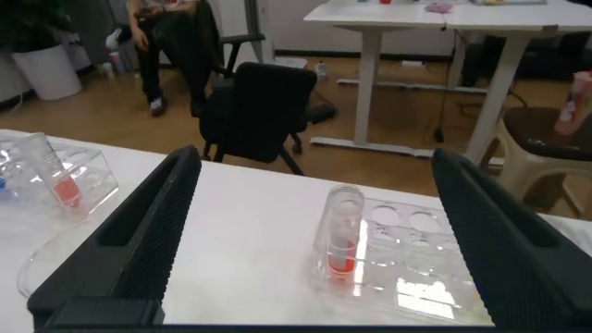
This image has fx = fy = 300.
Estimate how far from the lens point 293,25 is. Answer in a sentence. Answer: The distance from the camera to point 293,25 comes out to 302 centimetres.
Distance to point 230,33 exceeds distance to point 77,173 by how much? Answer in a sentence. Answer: With point 77,173 set to zero depth, point 230,33 sits at 150 centimetres.
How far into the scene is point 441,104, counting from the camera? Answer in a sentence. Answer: Point 441,104 lies at roughly 214 centimetres from the camera.
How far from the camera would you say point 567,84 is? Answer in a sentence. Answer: The range from the camera to point 567,84 is 228 centimetres.
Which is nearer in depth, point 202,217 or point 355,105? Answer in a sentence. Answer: Between point 202,217 and point 355,105, the one more in the foreground is point 202,217.
